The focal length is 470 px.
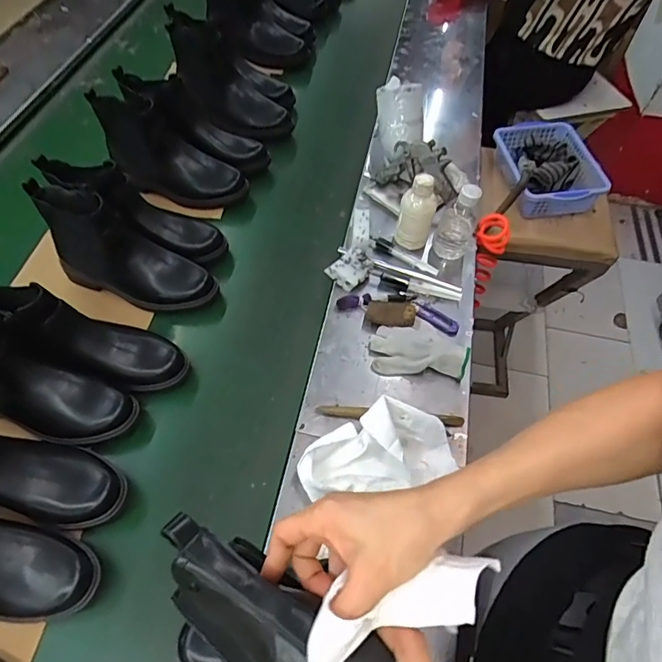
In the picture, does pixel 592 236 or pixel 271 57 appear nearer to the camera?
pixel 592 236

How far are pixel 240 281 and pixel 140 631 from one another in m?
0.530

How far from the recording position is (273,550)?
12.69 inches

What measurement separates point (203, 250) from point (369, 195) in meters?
0.323

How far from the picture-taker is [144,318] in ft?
2.553

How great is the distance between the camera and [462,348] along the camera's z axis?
684 mm

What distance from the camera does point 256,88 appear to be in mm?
1048

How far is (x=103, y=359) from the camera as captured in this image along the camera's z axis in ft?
2.120

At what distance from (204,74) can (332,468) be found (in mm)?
886

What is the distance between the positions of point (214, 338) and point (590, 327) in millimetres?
1504

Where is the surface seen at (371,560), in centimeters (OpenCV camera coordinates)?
(2.5, 14.2, 28.8)

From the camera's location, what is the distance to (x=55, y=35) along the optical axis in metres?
1.378

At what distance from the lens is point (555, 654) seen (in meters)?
0.333

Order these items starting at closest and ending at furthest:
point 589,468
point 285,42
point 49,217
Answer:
point 589,468, point 49,217, point 285,42

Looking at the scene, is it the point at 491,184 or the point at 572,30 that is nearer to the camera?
the point at 491,184

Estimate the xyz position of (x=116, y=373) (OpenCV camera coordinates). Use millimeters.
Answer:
(-302, 60, 655)

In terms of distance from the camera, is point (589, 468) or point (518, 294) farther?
point (518, 294)

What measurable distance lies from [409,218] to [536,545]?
505mm

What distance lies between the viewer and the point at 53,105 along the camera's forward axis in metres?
1.124

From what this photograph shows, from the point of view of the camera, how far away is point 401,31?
1253 millimetres

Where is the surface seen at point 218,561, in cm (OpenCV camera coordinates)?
(-7.6, 15.5, 31.3)

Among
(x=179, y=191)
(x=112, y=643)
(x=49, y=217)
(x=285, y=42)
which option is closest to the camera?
(x=112, y=643)

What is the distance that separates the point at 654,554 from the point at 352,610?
16.3cm
